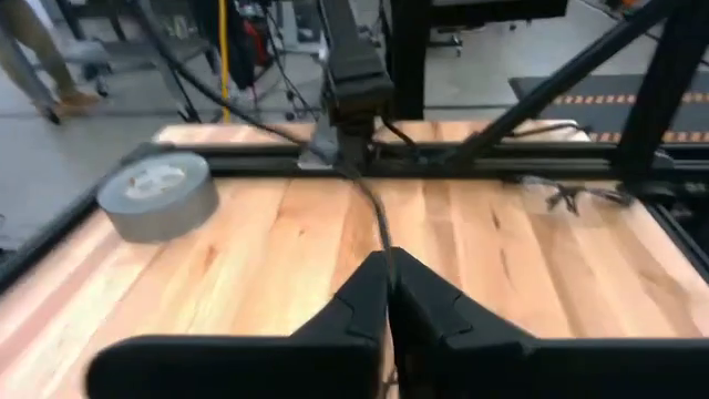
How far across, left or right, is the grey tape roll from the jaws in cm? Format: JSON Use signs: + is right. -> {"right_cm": -25.1}
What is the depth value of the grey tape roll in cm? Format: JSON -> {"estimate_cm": 43.1}
